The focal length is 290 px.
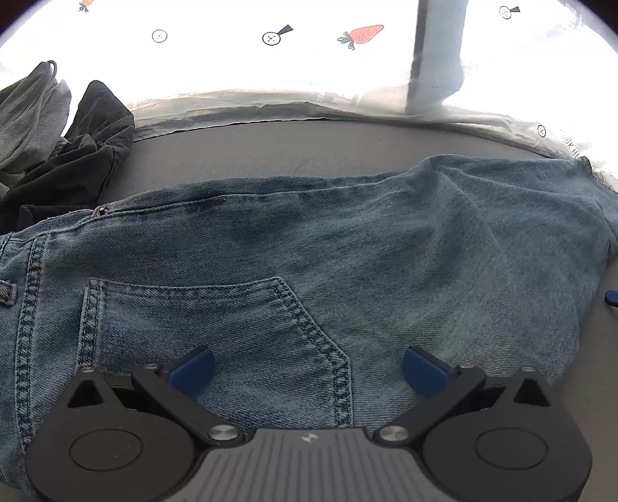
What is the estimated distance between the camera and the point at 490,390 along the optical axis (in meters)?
0.079

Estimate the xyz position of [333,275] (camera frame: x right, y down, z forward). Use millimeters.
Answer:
(15, -4, 179)

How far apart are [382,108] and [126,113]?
445mm

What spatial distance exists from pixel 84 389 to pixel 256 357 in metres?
0.093

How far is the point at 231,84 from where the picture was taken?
39.5cm

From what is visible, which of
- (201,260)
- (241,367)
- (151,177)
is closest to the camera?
(241,367)

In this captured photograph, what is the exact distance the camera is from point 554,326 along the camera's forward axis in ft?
0.460

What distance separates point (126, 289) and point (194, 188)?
8.1 cm

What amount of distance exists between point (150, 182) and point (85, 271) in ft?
0.692

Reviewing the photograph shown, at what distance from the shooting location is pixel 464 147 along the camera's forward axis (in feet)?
1.220

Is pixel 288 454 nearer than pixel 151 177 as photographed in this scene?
Yes

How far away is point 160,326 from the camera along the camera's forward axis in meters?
0.147

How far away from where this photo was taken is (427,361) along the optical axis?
0.111 m

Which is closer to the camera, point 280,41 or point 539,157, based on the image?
point 280,41

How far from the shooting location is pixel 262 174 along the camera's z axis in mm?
292

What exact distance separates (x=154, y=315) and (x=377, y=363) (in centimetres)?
12.7

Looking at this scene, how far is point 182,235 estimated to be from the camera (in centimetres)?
17.1

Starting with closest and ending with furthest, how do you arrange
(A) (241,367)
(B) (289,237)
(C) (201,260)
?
(A) (241,367)
(C) (201,260)
(B) (289,237)

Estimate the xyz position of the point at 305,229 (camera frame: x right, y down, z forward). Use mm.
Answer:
(-2, -37, 204)

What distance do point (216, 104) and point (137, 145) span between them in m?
0.152

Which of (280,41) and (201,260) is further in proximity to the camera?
(280,41)

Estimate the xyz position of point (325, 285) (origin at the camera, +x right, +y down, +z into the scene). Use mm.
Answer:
(10, 3, 175)

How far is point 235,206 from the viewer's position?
0.619ft
